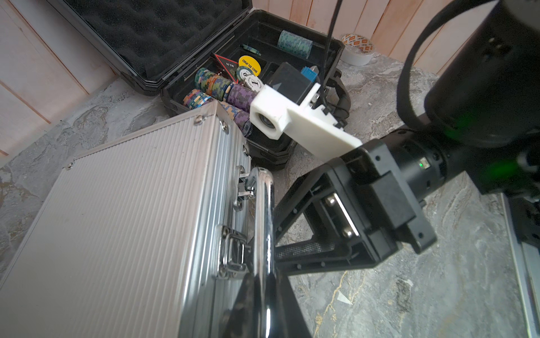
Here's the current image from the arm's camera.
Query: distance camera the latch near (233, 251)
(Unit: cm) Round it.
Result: ~11cm.
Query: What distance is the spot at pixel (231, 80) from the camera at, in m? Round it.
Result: ~0.32m.
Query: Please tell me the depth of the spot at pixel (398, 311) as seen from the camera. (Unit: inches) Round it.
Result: ~9in.
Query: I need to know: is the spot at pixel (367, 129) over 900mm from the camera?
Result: No.
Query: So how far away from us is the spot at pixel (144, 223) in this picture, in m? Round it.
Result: ~0.11m.
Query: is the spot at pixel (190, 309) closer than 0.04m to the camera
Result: No.
